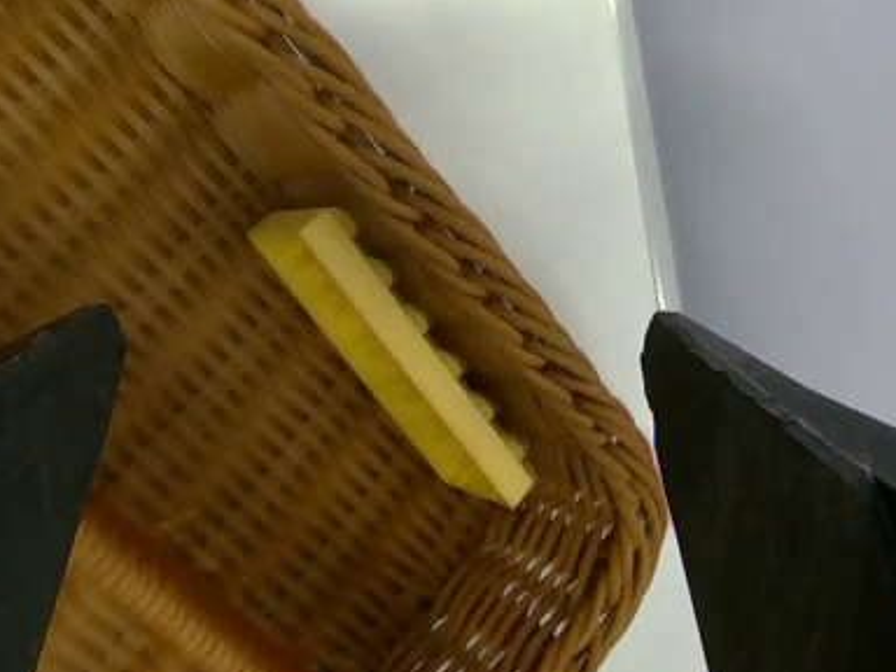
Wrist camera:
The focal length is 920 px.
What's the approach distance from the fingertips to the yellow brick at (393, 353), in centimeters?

That'd be 3.7 centimeters.

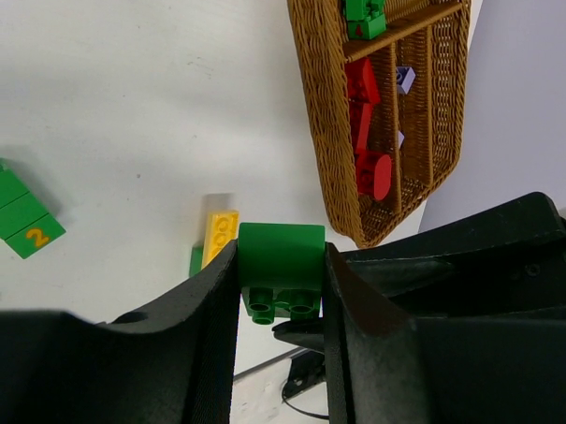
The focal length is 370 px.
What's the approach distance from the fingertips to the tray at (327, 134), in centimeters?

That'd be 25.8 centimeters.

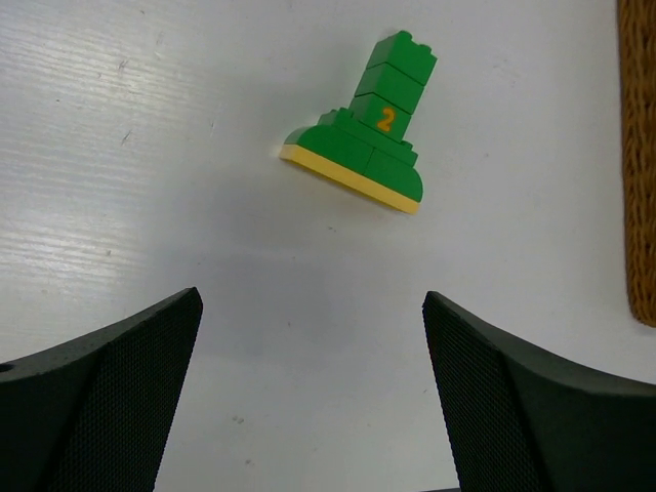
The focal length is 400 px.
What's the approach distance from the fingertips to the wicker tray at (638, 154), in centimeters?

That'd be 21.3 centimeters.

